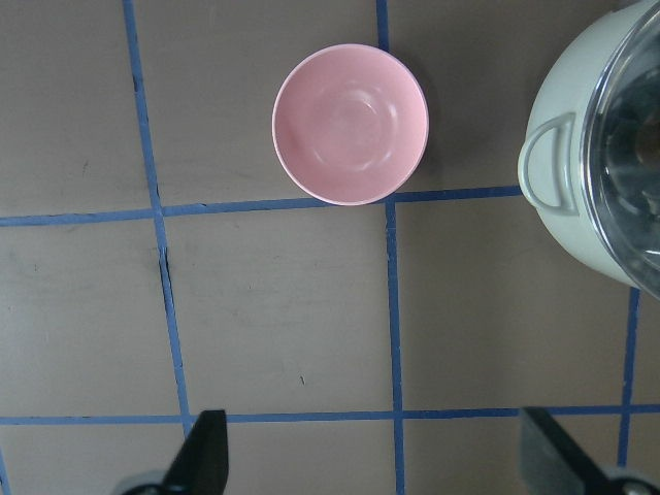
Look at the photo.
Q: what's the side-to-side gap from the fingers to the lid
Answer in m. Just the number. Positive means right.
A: +0.231
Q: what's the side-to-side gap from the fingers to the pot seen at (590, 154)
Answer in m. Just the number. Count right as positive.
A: +0.166
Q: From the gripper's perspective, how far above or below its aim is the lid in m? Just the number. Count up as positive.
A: +0.137
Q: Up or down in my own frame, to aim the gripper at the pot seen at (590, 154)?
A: up
